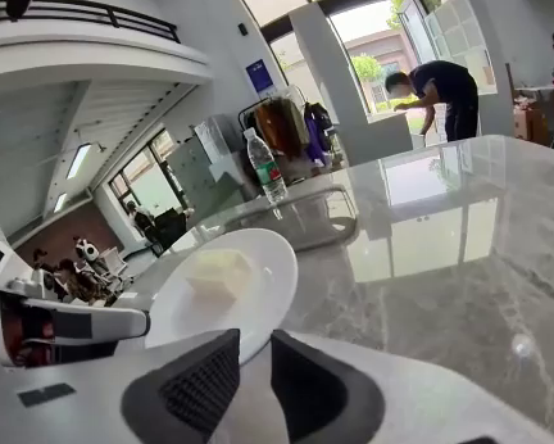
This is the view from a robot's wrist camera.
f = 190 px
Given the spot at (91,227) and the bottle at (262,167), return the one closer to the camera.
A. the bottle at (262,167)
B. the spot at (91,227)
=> A
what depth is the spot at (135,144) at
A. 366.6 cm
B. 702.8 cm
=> A
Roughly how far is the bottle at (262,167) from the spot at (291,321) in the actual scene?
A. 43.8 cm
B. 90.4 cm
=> A
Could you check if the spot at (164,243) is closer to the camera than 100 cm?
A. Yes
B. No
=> B
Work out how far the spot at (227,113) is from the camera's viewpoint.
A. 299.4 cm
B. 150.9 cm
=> A
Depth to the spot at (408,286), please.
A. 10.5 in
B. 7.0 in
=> B
